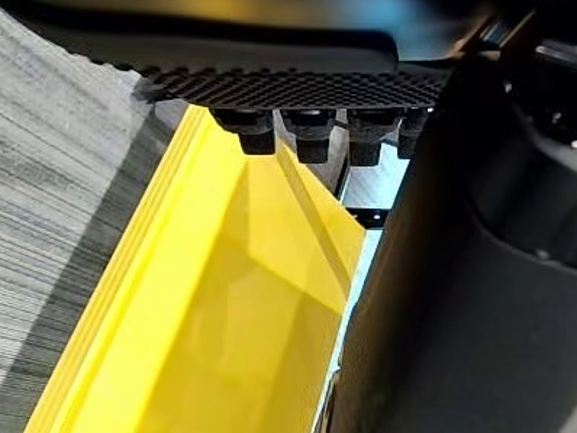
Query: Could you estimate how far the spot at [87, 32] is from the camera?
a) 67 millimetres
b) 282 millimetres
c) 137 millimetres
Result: a)
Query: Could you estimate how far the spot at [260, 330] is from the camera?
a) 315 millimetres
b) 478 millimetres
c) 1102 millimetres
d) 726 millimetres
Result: d)
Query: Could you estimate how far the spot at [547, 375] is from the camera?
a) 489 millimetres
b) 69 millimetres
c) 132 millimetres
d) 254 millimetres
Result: b)
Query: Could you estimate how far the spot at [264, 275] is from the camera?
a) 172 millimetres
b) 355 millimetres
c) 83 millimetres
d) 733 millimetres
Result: d)
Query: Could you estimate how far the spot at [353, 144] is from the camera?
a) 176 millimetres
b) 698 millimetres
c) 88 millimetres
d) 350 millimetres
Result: a)
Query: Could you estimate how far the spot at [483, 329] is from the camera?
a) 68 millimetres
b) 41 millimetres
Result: a)
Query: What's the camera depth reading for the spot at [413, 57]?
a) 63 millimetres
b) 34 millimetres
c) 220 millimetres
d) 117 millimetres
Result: a)
